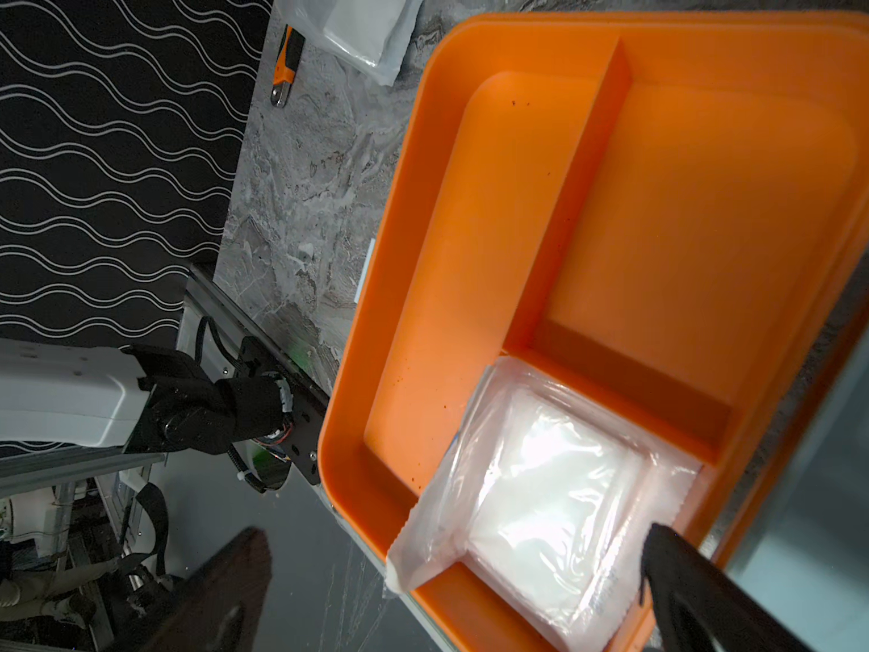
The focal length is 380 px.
sideways offset of the orange tray at pixel 650,174 from fingertips: Right 6.6 cm.
the orange tray at pixel 650,174 vert. offset from the gripper's centerline, wrist cam: Up 7.5 cm.
remaining stroke from the jaw tips to the orange tray at pixel 650,174: 8.2 cm.
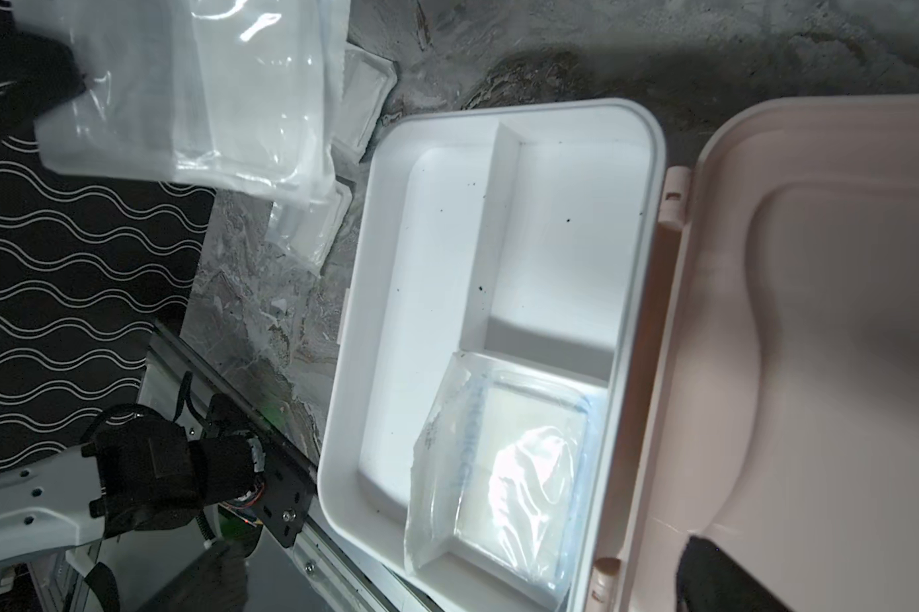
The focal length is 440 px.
sideways offset of the lid at pixel 886,421 from fingertips: Right 15.0 cm.
remaining stroke from the jaw tips to the lid at pixel 886,421: 6.6 cm.
